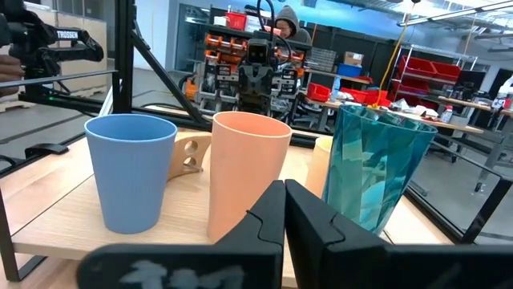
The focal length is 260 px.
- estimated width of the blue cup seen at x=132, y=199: 0.07m
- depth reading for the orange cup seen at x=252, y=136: 0.21m
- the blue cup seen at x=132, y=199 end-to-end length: 0.12m
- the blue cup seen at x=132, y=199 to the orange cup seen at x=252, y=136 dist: 0.13m
